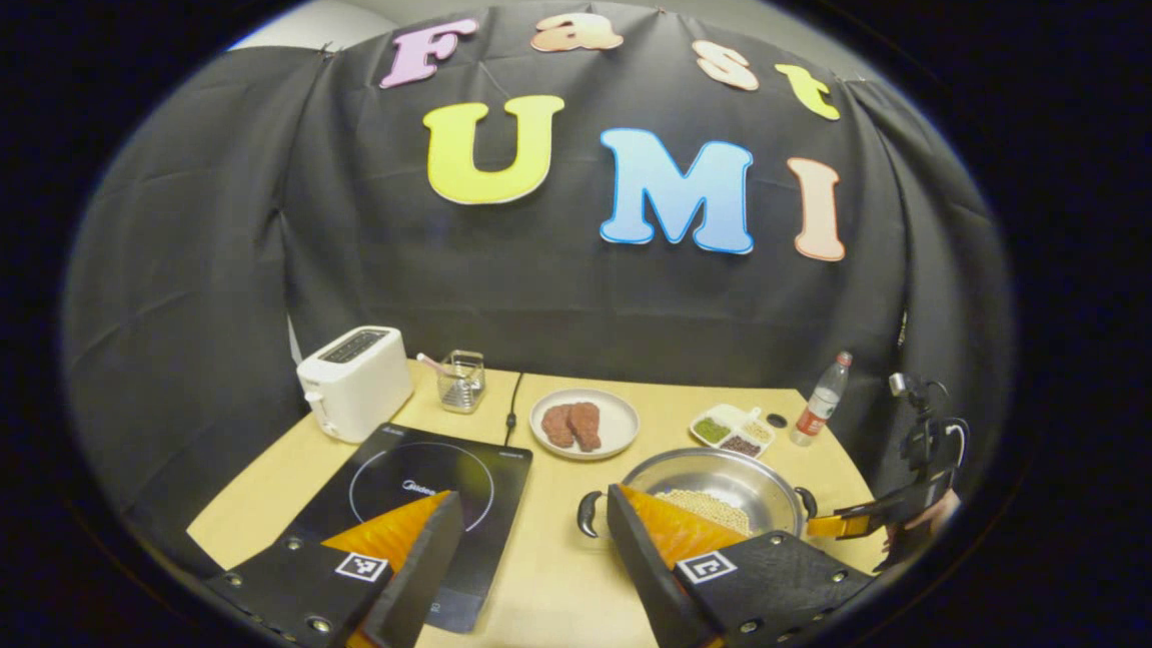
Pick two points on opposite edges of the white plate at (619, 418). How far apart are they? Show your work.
Real size ~ 21.5 cm
Opposite edges: (529, 424), (639, 424)
Size in pixels = 639 - 529 = 110 px
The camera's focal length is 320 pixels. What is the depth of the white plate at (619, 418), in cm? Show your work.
Depth = focal length * real size / size in pixels = 320 * 21.5 / 110 = 62.5 cm
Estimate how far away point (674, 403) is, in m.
0.675
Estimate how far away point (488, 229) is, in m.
0.719
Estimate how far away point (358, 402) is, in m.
0.514
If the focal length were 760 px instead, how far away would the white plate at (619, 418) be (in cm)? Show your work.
Depth = focal length * real size / size in pixels = 760 * 21.5 / 110 = 148.5 cm
